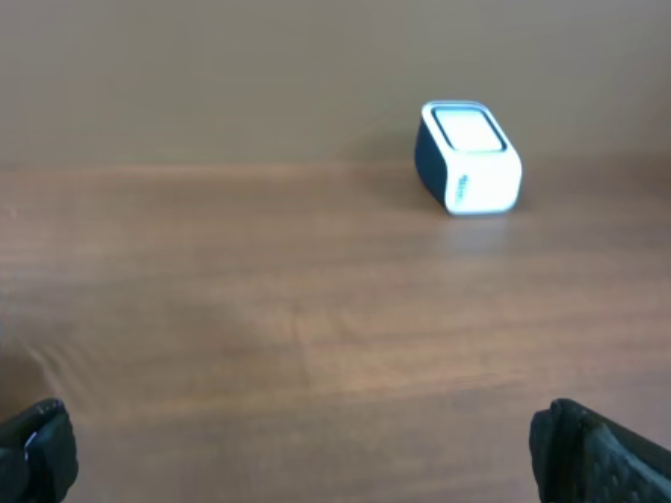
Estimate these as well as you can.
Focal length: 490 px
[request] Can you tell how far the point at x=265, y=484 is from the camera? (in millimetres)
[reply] roughly 259 millimetres
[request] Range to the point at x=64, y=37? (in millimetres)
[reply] roughly 488 millimetres
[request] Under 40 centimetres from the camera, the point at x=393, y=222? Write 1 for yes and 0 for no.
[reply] 0
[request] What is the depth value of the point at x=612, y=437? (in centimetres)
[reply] roughly 7.9 centimetres
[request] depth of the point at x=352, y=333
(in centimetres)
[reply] roughly 36.5 centimetres
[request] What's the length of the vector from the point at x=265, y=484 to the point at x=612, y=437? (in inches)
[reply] roughly 8.6 inches
